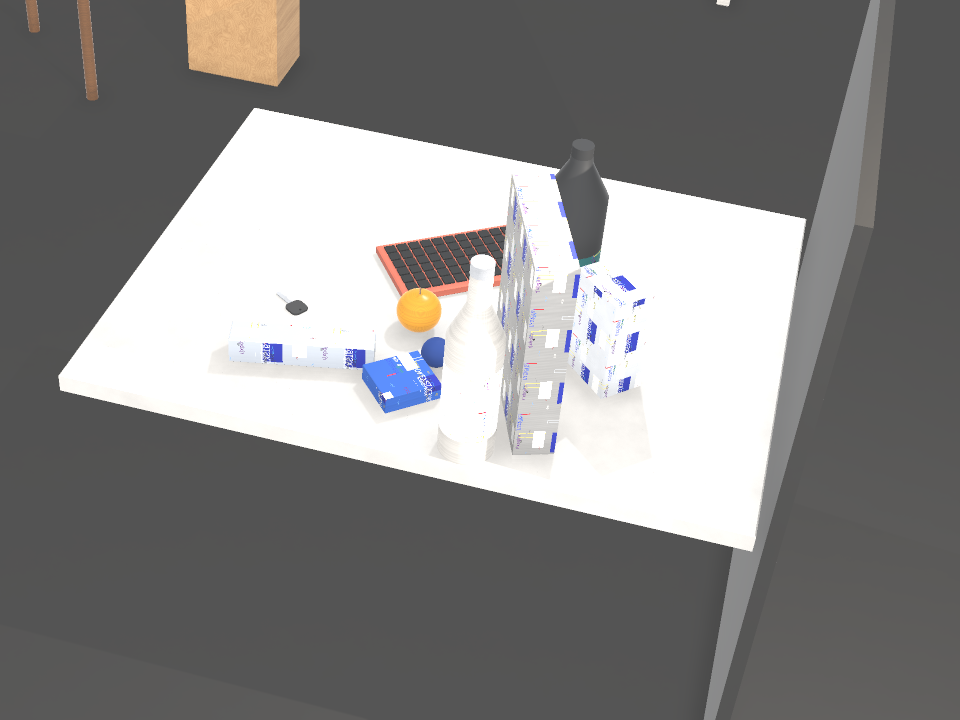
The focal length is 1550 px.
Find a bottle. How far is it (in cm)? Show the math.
Pixel: (472, 373)
Edges: (444, 357), (503, 362)
Apparent size = sqrt((503 - 444)^2 + (362 - 357)^2) = 59 px
Actual size: about 7.3 cm
Depth = focal length * actual size / apparent size = 1550 * 7.3 / 59 = 191.8 cm
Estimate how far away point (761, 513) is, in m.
2.156
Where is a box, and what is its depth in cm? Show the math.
Pixel: (611, 327)
Edges: (602, 398), (621, 259)
Apparent size = sqrt((621 - 602)^2 + (398 - 259)^2) = 140 px
Actual size: about 19.3 cm
Depth = focal length * actual size / apparent size = 1550 * 19.3 / 140 = 213.7 cm
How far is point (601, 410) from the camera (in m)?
2.113
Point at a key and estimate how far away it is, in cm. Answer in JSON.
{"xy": [293, 305], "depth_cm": 223.2}
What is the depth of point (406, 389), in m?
2.075
